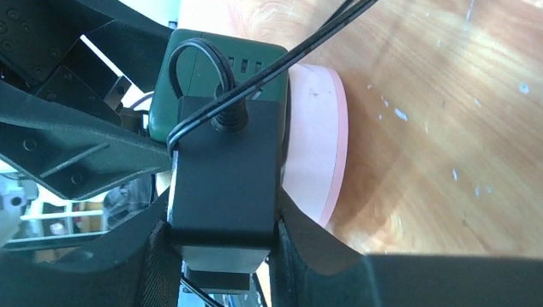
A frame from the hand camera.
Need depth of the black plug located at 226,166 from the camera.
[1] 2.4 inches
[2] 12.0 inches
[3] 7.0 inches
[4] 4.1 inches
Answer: 4
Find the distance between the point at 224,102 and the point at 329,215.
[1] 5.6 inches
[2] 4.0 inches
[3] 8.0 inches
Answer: 2
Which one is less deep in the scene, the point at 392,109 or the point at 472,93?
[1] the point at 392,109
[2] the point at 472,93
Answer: 2
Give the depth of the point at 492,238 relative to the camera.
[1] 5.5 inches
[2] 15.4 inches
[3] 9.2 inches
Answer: 1
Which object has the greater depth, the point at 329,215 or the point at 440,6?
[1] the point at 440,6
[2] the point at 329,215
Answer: 2
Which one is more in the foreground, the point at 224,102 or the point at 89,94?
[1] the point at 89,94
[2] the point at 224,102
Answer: 2
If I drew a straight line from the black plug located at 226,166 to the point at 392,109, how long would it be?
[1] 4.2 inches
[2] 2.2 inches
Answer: 1
